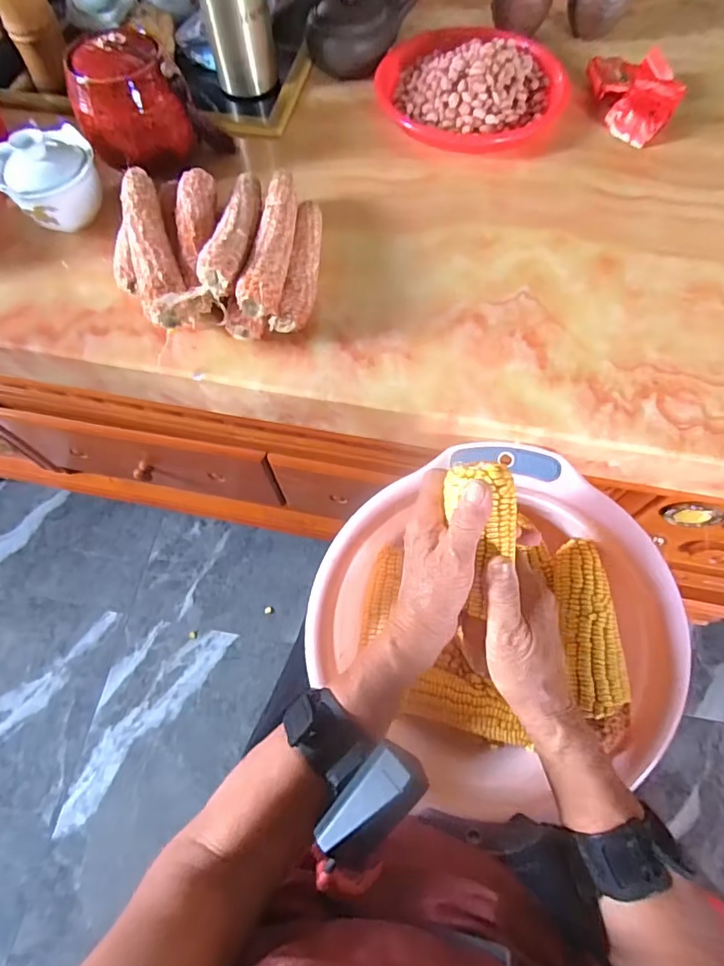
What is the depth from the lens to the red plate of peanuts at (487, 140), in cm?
54.6
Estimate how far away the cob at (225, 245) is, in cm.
42.7
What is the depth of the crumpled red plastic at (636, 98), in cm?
53.5
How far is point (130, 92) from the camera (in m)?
0.45
